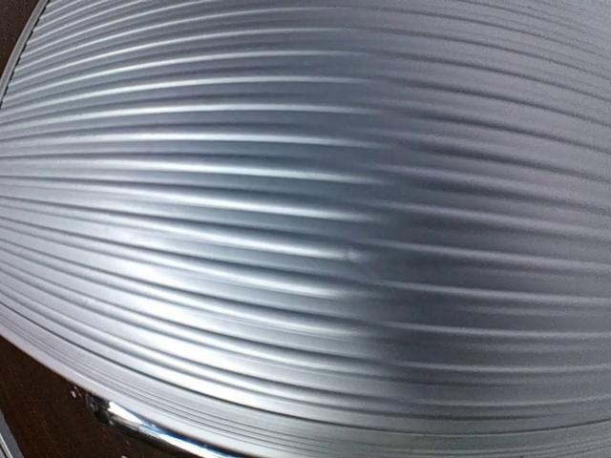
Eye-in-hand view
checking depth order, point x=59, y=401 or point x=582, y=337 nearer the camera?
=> point x=582, y=337
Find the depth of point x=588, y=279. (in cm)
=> 3.9
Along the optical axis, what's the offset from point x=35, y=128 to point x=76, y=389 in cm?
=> 4.9
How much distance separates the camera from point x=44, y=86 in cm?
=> 6.0
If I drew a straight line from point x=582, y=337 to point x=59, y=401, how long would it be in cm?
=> 20.1
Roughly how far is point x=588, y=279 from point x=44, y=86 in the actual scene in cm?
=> 12.7
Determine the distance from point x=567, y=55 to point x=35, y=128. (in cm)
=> 11.8
